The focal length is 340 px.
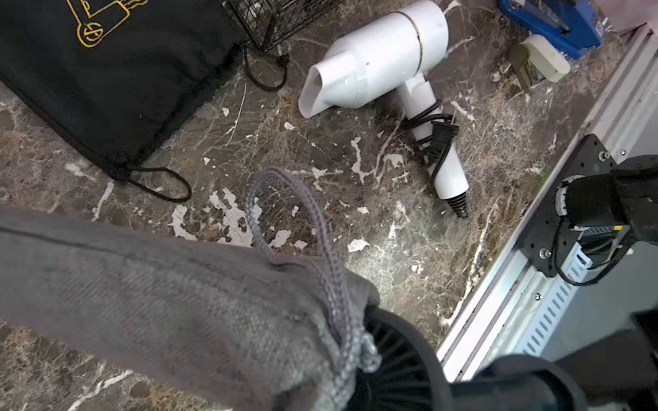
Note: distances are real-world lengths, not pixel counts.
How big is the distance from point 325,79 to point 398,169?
0.149 metres

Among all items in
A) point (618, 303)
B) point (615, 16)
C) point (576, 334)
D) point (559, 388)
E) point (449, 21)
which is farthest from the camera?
point (615, 16)

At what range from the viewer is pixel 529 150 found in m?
0.501

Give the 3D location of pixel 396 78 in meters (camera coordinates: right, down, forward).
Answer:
(0.066, -0.119, 0.366)

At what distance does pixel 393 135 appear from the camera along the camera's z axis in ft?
1.380

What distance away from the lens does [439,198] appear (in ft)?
1.437

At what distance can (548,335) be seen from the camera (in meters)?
0.484

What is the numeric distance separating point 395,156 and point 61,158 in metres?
0.347

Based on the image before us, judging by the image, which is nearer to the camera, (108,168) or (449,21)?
(108,168)

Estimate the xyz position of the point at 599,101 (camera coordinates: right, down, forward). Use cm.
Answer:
(38.9, -13.8, 56.0)

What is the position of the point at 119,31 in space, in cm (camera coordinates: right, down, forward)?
(-19.6, -15.1, 30.6)

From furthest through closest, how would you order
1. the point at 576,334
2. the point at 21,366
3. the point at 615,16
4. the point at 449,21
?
1. the point at 615,16
2. the point at 576,334
3. the point at 449,21
4. the point at 21,366

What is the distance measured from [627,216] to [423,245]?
0.223 m

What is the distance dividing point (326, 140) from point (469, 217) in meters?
0.209

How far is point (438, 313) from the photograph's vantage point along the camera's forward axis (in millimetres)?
423

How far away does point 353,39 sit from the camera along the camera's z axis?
0.340 meters

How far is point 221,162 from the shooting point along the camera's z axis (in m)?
0.339

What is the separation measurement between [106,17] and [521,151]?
50.8 cm

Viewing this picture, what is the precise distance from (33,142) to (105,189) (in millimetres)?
69

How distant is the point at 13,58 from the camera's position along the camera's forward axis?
0.261 m

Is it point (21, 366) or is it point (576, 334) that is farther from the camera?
point (576, 334)

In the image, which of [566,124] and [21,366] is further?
[566,124]

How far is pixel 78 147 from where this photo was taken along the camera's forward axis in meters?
0.276
